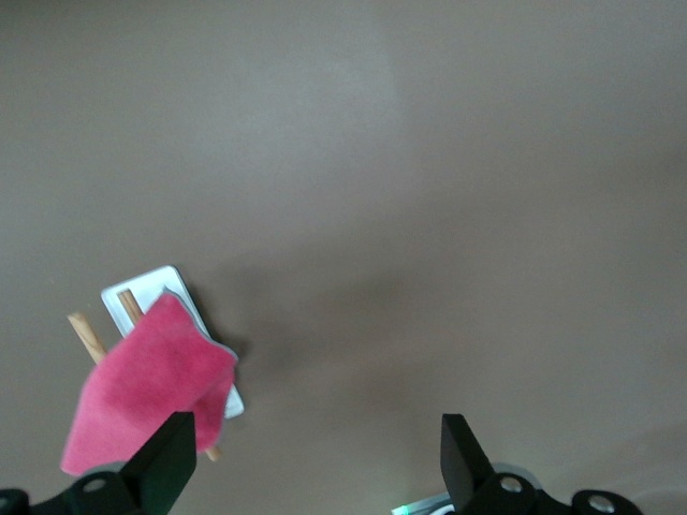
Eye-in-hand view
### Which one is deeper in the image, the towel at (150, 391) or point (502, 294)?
Point (502, 294)

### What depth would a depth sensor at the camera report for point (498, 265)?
59.9 cm

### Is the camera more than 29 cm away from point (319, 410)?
Yes

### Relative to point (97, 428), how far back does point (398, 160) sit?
10.6 cm

